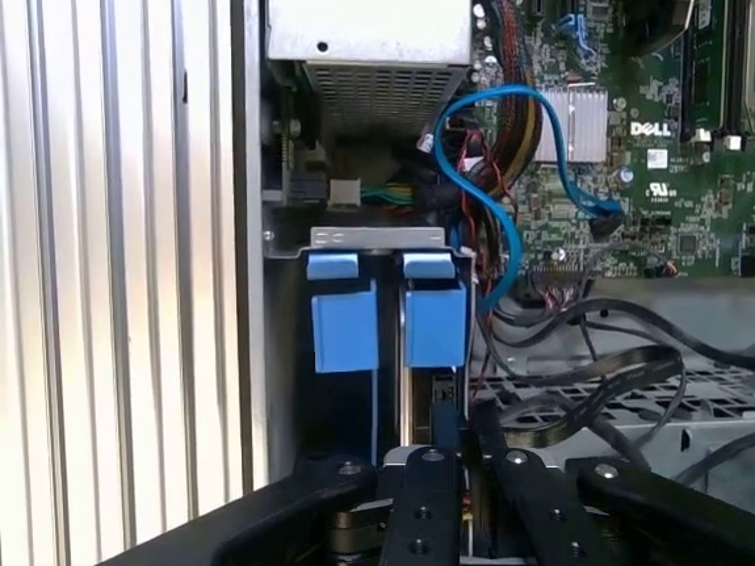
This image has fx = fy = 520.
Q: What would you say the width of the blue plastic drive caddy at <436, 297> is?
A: 21 mm
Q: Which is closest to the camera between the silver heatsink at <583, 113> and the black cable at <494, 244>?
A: The black cable
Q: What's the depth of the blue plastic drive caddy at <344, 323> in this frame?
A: 172 mm
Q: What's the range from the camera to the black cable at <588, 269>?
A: 318 mm
